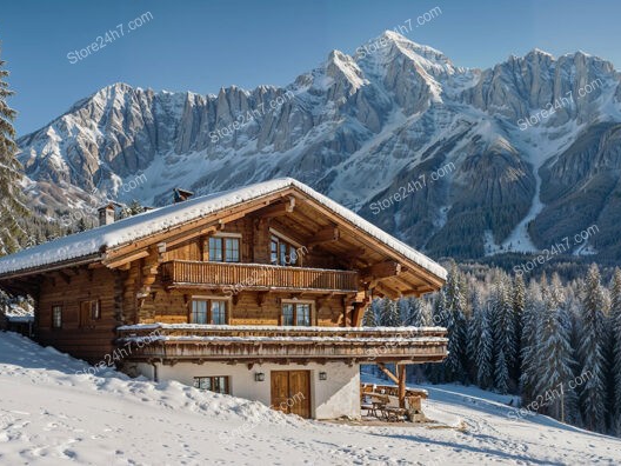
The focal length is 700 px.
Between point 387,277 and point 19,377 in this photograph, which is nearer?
point 19,377

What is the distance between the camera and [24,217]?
39506 mm

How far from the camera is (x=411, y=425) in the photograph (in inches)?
897

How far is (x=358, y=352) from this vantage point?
23.6 m

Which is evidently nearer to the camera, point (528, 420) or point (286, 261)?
point (286, 261)

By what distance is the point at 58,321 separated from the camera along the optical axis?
25725 millimetres

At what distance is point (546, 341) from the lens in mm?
65302

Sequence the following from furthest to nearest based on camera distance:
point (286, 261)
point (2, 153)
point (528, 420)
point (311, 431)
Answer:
point (528, 420) → point (2, 153) → point (286, 261) → point (311, 431)

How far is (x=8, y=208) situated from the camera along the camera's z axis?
3662 cm

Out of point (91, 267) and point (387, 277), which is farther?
point (387, 277)

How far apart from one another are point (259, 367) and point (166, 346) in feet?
12.4

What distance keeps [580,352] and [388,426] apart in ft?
179

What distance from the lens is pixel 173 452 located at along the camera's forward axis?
12947 millimetres

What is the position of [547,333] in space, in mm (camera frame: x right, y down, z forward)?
(22310, 9469, 65423)

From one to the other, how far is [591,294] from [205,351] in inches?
2394

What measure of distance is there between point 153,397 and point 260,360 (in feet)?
13.9

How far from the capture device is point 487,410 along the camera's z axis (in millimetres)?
58154

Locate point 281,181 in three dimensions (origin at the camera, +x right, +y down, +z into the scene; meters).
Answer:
(-0.96, -1.71, 23.47)

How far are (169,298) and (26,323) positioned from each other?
8.39 m

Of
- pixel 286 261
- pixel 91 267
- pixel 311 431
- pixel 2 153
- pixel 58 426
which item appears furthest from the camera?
pixel 2 153

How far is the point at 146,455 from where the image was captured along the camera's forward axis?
12332 mm

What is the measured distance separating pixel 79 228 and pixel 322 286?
5455 centimetres

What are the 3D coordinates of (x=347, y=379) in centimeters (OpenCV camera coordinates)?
(129, 510, 2441)
